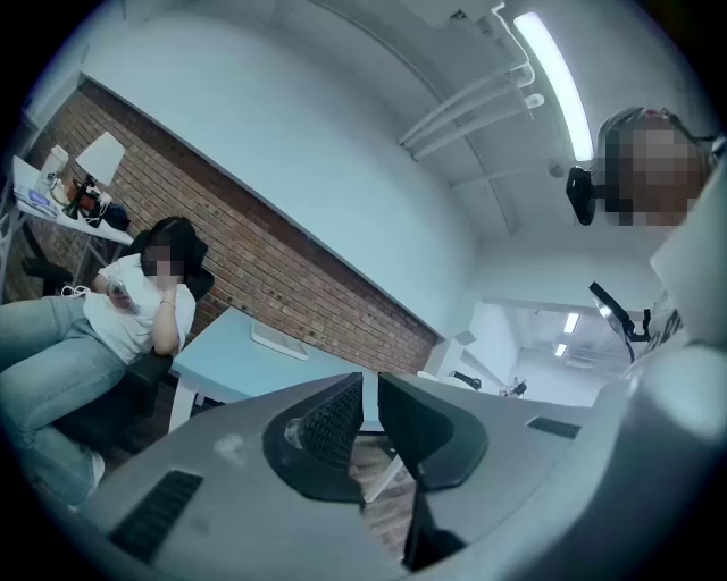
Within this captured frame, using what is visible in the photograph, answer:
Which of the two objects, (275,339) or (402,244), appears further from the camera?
(402,244)

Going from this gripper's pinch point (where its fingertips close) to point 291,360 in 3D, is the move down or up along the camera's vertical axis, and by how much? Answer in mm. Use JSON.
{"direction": "down", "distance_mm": 291}

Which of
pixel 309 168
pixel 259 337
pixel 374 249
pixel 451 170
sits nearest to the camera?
pixel 259 337

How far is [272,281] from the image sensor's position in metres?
1.088

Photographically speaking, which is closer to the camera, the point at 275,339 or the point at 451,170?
the point at 275,339

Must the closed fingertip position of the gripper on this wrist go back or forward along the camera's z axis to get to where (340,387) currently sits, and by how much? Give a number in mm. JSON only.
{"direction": "back", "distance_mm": 24}

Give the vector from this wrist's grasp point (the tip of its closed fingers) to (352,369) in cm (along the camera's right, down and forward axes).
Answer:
(-10.9, 54.5, 111.0)

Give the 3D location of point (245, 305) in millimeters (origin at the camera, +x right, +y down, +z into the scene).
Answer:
(-796, 105, 1002)

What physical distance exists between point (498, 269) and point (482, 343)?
136.1 cm

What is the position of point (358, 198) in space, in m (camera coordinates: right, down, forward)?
(-0.060, -0.711, 1.230)

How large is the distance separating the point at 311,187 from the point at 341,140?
20.68 inches

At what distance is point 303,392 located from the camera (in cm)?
7.9

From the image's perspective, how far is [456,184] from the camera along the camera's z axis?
5.894ft

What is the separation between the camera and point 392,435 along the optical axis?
8.5 cm

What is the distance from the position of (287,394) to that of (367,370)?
61.73 inches

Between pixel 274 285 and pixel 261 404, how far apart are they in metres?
1.192

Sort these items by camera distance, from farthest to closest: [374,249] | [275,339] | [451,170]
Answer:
[451,170], [374,249], [275,339]

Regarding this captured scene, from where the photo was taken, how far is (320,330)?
1.301 meters

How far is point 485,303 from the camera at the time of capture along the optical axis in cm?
211.9

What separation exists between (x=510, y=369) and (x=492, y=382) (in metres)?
1.222

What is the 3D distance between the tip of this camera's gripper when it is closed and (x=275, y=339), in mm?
875

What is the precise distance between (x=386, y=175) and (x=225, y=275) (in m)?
1.487

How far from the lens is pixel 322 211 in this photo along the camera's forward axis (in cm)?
109.5

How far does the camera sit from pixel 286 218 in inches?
40.31

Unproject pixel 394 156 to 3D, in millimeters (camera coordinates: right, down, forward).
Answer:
(272, -1281, 1384)

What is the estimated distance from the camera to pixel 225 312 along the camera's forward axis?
78.3 cm
